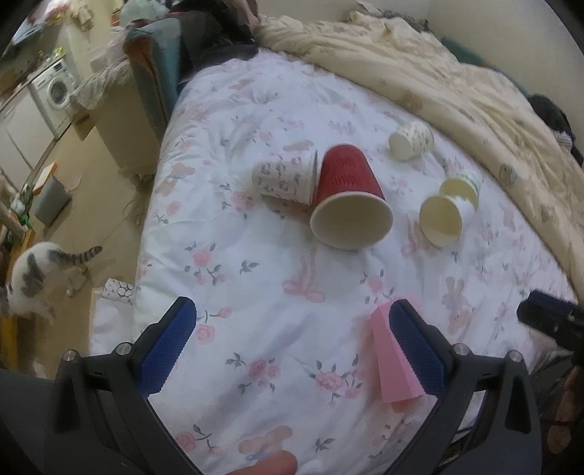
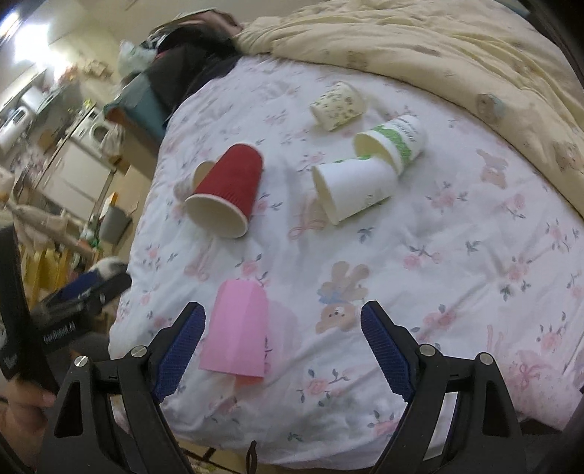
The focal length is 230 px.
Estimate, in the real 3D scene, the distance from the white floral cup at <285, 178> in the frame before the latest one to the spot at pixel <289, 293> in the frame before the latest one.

5.0 in

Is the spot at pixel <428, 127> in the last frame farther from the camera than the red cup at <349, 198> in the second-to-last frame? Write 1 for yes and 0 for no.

1

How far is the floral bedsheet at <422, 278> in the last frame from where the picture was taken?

7.9 in

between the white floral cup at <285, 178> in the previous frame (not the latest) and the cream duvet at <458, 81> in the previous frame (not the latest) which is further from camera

the cream duvet

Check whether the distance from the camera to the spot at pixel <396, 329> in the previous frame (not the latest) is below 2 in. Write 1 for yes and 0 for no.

0

